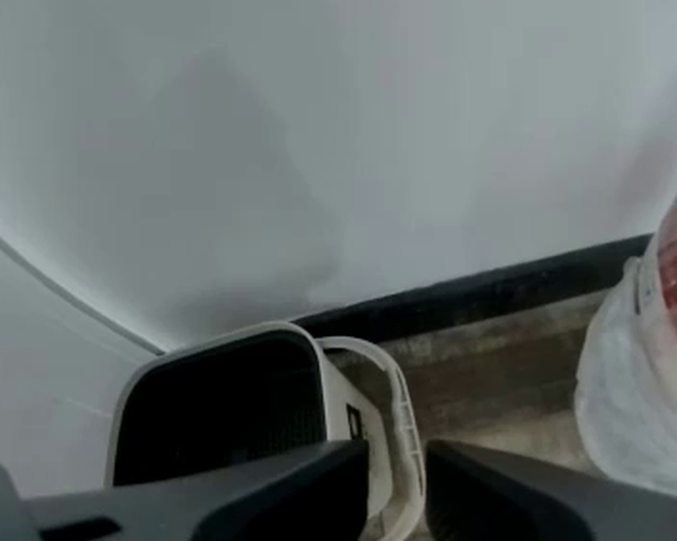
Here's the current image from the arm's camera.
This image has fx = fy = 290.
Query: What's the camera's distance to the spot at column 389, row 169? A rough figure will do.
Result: Somewhere near 8 inches.
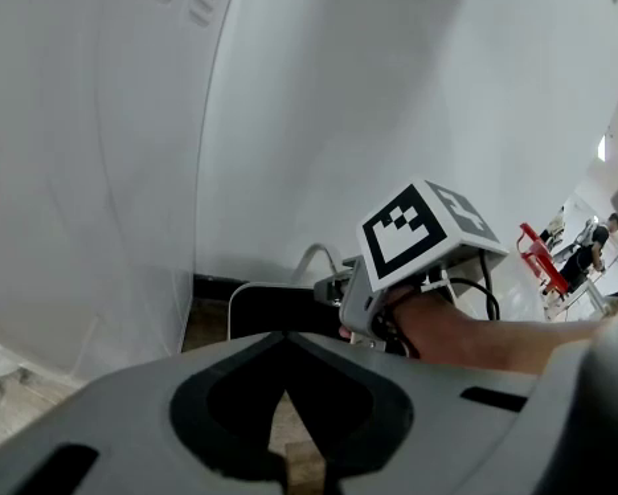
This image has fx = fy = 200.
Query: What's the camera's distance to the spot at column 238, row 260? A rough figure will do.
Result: Somewhere near 16 inches.
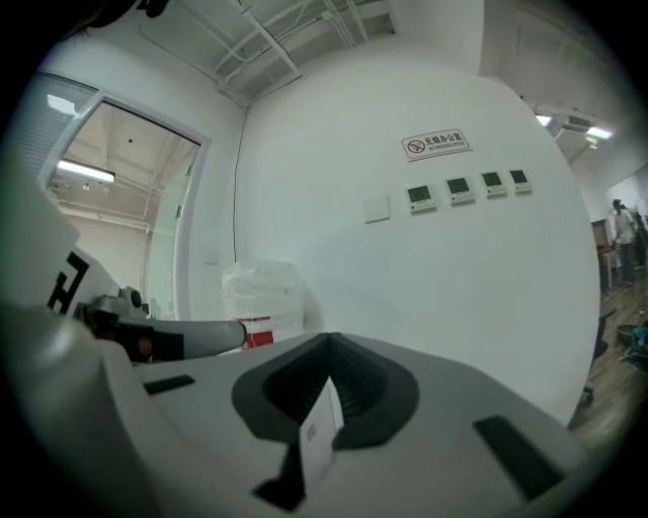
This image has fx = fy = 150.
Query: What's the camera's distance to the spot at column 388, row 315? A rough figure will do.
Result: Somewhere near 18 inches.
